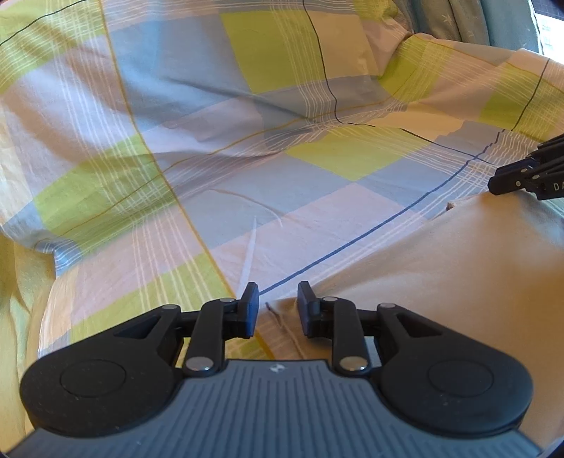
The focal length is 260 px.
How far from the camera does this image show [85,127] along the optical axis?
0.224 m

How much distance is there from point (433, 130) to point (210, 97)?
346 mm

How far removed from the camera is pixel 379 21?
0.435m

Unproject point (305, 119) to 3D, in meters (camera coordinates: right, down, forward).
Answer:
(0.047, -0.178, 0.418)

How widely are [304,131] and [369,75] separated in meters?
0.227

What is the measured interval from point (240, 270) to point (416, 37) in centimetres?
61.0

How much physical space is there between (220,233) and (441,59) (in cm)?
53.8

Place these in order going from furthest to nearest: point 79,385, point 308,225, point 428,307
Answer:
point 308,225, point 428,307, point 79,385

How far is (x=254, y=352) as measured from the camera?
141 mm

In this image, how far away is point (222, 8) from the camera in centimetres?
27.5

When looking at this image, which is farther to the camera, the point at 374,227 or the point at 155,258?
the point at 155,258

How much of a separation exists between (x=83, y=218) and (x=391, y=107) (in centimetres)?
57.4

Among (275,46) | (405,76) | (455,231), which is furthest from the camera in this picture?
(405,76)

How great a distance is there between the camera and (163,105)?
27.3 cm

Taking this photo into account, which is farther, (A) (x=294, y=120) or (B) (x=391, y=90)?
(B) (x=391, y=90)

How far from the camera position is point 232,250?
224 mm

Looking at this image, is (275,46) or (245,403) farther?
(275,46)

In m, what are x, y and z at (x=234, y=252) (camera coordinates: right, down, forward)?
(-0.037, 0.024, 0.221)

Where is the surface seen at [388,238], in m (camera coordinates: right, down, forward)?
(0.087, 0.011, 0.193)

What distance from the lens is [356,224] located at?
0.219 meters

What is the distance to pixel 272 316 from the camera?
0.156m

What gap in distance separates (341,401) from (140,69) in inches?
13.51

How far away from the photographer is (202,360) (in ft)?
0.198
